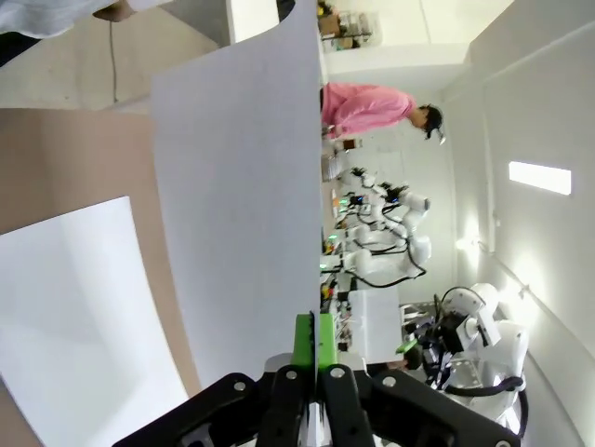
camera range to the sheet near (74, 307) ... 24.5 cm
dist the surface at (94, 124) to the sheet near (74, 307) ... 17.8 cm
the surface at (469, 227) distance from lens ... 421.0 cm
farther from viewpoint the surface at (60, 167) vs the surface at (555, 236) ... The surface at (555, 236)
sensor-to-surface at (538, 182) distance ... 218.7 cm
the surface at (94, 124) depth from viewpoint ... 28.4 cm
